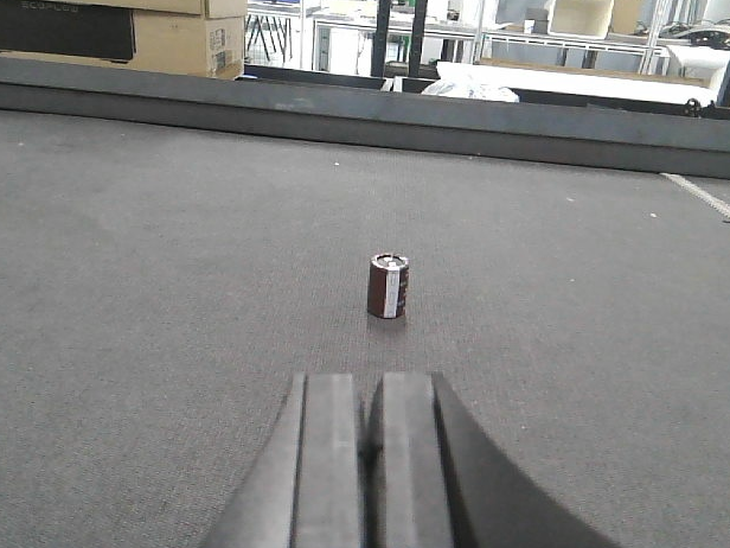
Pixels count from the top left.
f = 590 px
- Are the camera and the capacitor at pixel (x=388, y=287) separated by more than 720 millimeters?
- no
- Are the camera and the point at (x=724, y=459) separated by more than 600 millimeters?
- no
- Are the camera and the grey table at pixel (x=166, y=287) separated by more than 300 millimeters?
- yes
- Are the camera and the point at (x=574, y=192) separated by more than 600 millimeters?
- yes
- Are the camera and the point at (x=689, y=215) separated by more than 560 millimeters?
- yes
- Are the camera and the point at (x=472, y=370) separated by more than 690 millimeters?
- no
